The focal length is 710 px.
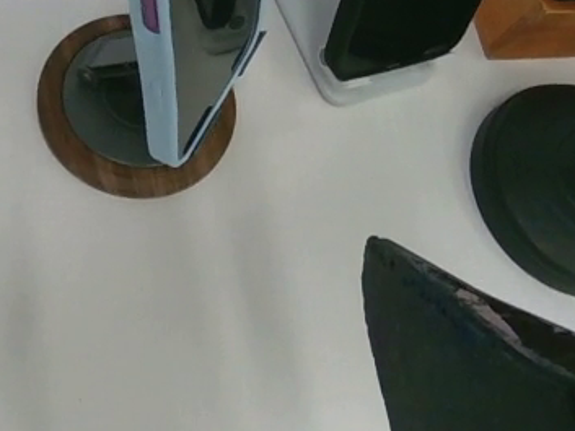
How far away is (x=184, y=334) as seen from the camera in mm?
301

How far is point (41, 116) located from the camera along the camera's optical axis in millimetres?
304

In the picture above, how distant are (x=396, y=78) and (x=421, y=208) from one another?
69 millimetres

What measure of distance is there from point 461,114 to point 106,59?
19.0 cm

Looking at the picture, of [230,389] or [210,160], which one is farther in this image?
[210,160]

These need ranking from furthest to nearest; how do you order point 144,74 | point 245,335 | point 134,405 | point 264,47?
point 264,47
point 245,335
point 134,405
point 144,74

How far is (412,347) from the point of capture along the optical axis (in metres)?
0.125

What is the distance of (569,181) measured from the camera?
0.369m

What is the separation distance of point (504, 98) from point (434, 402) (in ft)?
1.012

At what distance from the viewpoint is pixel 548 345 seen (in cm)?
9.7

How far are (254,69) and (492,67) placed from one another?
0.442 ft

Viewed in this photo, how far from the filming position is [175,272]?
1.009ft

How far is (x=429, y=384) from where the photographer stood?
118 millimetres

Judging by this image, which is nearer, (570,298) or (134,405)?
(134,405)

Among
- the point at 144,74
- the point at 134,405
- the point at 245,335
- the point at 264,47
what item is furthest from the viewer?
the point at 264,47

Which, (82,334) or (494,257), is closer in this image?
(82,334)

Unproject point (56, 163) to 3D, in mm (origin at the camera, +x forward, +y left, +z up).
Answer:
(304, 104, 23)

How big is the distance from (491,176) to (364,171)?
0.203ft

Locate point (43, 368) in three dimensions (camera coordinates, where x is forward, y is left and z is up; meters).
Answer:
(0.277, 0.099, -0.062)

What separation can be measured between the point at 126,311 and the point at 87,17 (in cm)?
14.6

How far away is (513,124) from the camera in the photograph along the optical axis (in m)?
0.374

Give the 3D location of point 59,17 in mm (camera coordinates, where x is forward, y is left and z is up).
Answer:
(325, 111, 97)

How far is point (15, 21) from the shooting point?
31.7cm
